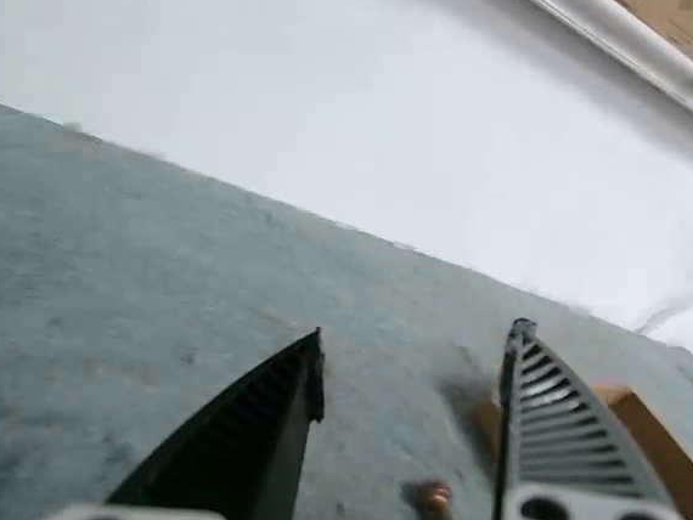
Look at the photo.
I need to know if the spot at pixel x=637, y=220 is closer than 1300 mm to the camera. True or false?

True

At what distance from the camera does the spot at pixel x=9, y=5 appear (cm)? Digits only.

34.7

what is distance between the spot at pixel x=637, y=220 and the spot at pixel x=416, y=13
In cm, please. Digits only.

32.7

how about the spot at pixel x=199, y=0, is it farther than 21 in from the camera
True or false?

False

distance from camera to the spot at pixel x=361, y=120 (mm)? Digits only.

441

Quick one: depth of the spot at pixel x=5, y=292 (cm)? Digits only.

25.6

